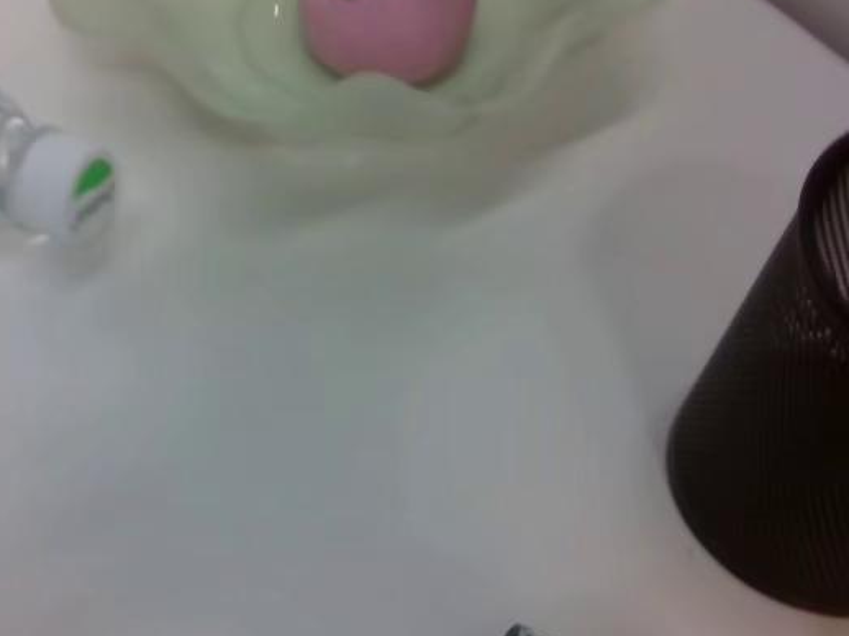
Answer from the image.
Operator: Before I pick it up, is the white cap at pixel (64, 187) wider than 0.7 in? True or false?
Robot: True
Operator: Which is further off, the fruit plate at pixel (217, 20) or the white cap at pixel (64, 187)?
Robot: The fruit plate
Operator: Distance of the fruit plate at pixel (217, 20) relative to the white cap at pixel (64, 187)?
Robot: 13 cm
